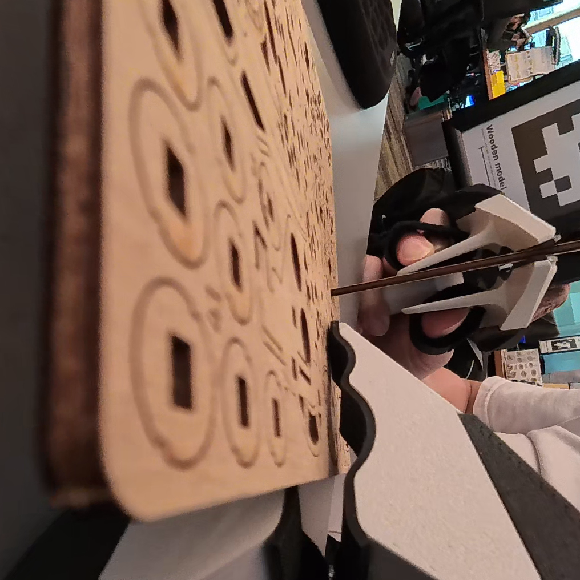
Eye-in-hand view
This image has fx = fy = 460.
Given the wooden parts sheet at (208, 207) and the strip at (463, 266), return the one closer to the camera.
The wooden parts sheet
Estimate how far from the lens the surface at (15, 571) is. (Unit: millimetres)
64 millimetres
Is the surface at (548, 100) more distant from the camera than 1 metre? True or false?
False
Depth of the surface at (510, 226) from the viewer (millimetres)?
182 millimetres
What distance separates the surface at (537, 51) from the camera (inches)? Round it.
200 inches
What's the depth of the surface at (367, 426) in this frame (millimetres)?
89 millimetres
